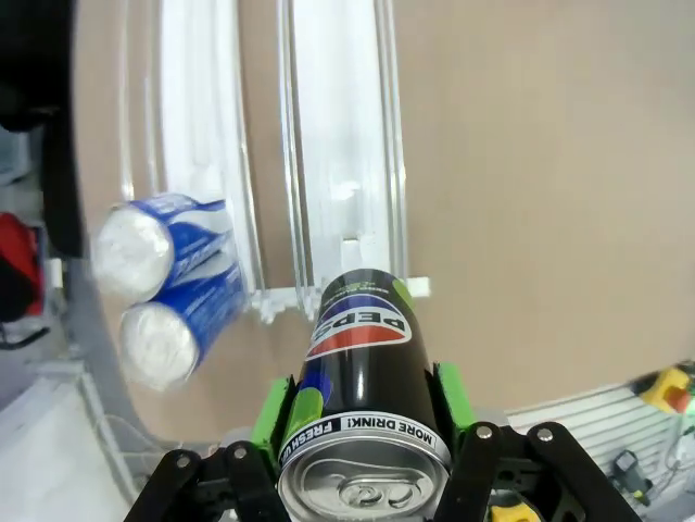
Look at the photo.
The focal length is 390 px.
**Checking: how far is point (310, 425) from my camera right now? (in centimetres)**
Looks like 10.4 centimetres.

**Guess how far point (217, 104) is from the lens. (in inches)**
Point (217, 104) sits about 11.2 inches away.

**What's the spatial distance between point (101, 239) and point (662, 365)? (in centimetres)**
Roughly 58.5 centimetres.

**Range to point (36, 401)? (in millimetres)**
Around 1139 millimetres.

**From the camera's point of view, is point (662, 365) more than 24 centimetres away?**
yes

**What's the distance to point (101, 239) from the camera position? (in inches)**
Roughly 7.0 inches from the viewpoint.

